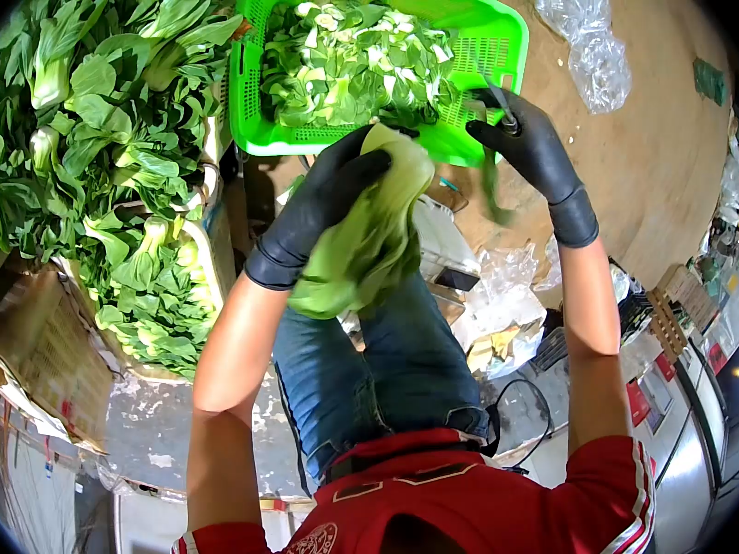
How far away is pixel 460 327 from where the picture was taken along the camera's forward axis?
1.573m

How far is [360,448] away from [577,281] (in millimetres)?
333

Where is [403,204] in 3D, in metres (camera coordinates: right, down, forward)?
(0.024, -0.051, 0.195)

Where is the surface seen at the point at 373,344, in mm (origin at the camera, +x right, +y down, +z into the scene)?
(7, 125, 516)

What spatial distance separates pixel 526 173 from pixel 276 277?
24.3 centimetres

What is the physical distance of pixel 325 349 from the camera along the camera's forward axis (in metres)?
0.504

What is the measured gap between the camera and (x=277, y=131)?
24.96 inches

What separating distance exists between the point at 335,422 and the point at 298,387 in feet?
0.413

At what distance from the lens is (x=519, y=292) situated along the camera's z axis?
4.907 ft

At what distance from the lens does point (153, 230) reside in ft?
1.318

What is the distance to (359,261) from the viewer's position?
22.0 centimetres

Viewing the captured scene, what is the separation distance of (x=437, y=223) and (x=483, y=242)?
0.499 m

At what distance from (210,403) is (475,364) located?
162.1cm

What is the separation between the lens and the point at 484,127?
20.7 cm

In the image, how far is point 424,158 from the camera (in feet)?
0.606

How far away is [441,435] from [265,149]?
1.978ft

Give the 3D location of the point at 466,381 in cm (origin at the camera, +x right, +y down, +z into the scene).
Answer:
(16.4, 17.5, 43.6)

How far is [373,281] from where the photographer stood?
0.787 feet
